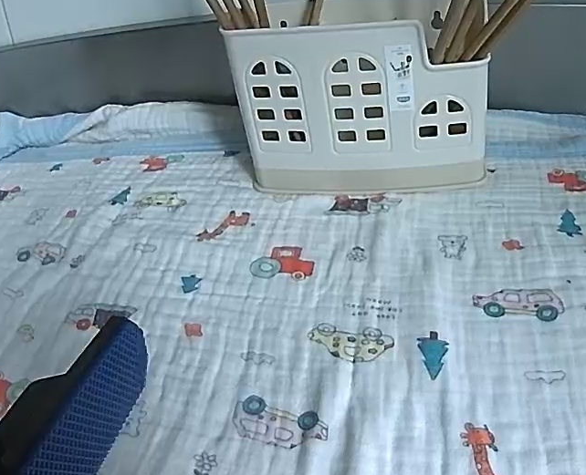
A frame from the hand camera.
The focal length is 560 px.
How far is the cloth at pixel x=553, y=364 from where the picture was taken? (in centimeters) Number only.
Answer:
28.6
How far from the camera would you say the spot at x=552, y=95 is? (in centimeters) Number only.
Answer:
49.4
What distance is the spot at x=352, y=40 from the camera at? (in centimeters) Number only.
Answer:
36.7
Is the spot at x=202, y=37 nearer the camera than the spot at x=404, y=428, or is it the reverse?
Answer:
spot at x=404, y=428
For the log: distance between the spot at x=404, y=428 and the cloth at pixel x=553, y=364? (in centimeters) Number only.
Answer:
9.2
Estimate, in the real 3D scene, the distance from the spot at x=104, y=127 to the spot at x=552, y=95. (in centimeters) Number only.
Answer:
47.1
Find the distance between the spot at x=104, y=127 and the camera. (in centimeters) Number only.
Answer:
58.7
